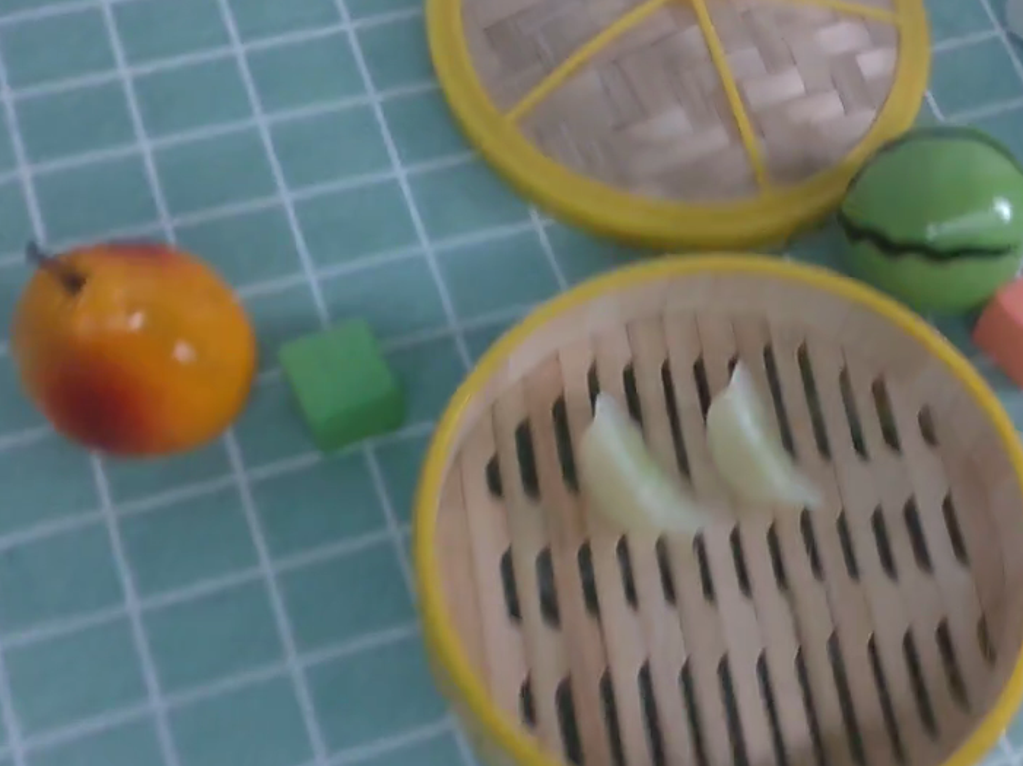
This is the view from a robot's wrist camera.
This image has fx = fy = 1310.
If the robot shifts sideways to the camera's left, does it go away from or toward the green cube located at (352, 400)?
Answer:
toward
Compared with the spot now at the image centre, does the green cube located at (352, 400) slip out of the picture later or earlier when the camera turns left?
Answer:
later
